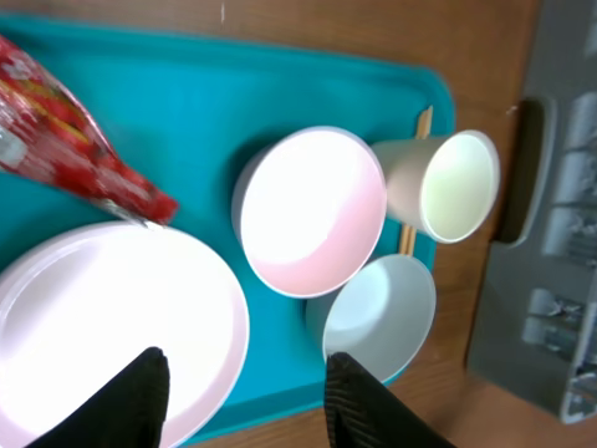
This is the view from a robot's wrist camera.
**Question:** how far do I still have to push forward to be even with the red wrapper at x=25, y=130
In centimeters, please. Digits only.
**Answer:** 15.2

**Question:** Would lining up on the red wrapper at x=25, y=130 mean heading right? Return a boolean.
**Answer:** False

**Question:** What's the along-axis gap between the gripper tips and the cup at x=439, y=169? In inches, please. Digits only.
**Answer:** 7.9

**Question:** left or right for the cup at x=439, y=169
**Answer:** right

